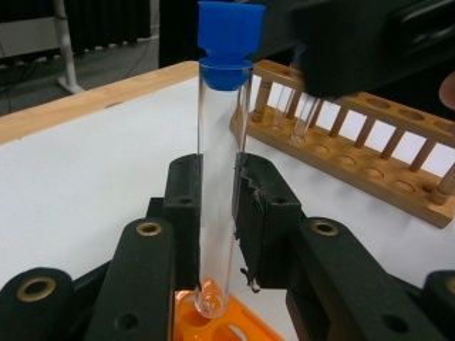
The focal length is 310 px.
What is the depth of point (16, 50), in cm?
152.7
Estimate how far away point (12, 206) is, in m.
0.27
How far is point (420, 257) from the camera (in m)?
0.26
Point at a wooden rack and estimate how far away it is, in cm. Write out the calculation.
Pixel: (423, 193)
Edges: (337, 176), (375, 97)
Apparent size = sqrt((375 - 337)**2 + (176 - 97)**2) = 88 px
True size ~ 8.8 cm
Distance = focal length * true size / apparent size = 310 * 8.8 / 88 = 31.0 cm
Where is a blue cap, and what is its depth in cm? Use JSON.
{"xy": [229, 24], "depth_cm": 6.2}
